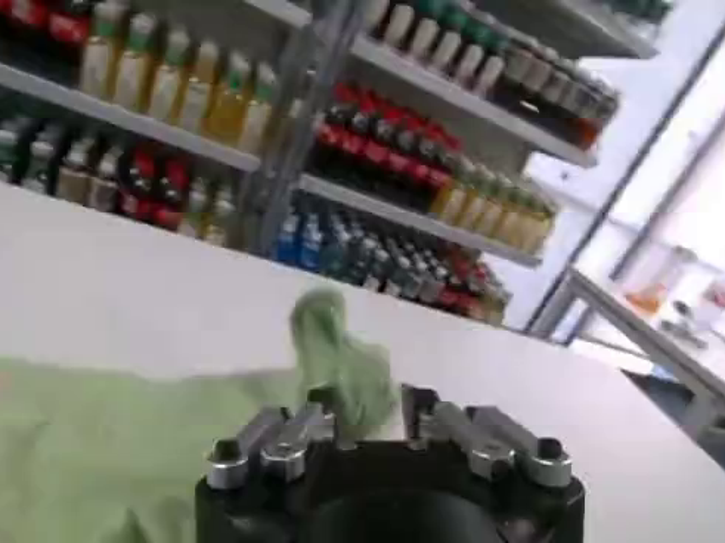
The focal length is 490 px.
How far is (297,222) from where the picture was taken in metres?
1.45

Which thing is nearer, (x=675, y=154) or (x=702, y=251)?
(x=675, y=154)

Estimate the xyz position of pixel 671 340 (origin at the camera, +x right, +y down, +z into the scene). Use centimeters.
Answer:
(74.7, 16.7, 120.1)

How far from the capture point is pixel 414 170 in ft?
4.50

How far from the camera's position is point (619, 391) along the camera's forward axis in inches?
29.64

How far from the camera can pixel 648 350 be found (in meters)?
1.24

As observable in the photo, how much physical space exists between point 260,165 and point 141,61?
34.6 cm

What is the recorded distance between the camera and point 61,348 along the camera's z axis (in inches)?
12.87

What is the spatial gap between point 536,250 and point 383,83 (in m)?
0.73

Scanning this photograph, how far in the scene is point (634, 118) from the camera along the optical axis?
2.20 metres

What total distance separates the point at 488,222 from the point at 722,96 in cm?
160.4

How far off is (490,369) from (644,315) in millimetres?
920

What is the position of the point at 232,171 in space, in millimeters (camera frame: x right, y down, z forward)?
(-381, -291, 1411)

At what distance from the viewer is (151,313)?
404 millimetres

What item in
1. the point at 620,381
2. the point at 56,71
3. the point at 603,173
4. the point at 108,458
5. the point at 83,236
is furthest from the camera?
the point at 603,173

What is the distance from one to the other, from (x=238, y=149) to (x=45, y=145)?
43.7 cm

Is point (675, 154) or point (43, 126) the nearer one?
point (43, 126)

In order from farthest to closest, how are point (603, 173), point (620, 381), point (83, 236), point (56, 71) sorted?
point (603, 173) → point (56, 71) → point (620, 381) → point (83, 236)

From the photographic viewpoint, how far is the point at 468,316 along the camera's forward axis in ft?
5.42

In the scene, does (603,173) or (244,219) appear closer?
(244,219)

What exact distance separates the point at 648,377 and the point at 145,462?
3305mm

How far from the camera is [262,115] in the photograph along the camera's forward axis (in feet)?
3.90

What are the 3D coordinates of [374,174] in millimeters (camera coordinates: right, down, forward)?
(31, -271, 1376)
